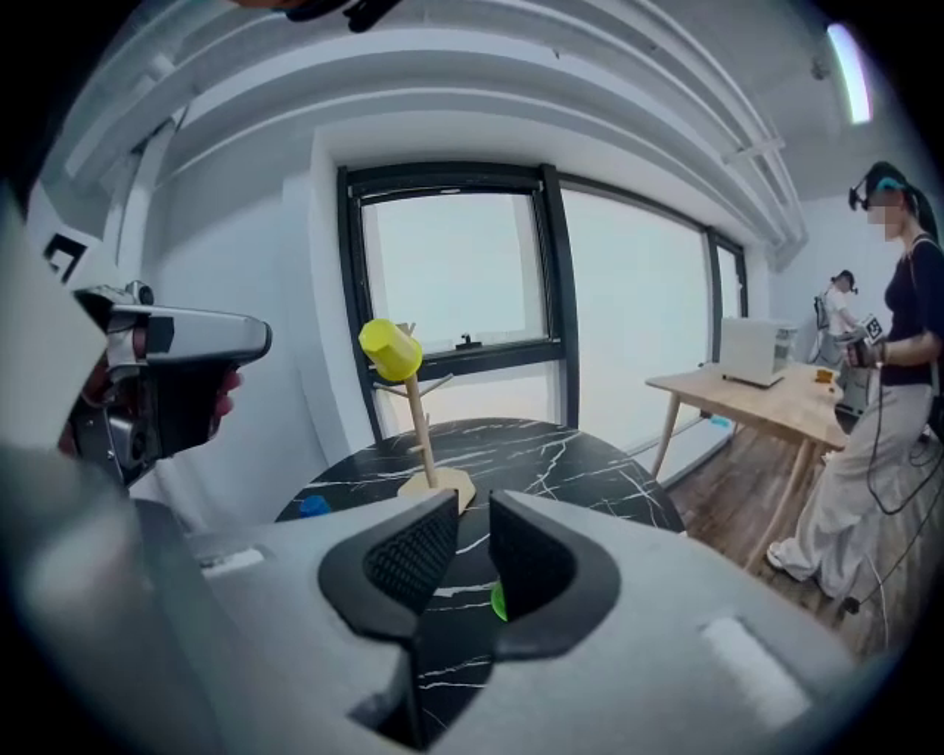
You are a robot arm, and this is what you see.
Question: How wide is the yellow cup near (391, 350), so I know how far to open the claw? A rough figure will do.
Answer: 52 mm

Question: Work out how far the yellow cup near (391, 350) is from the camera's viewpoint. A rough figure will do.
Answer: 262 mm

Question: Length of the yellow cup near (391, 350)? A rough figure will do.
Answer: 94 mm

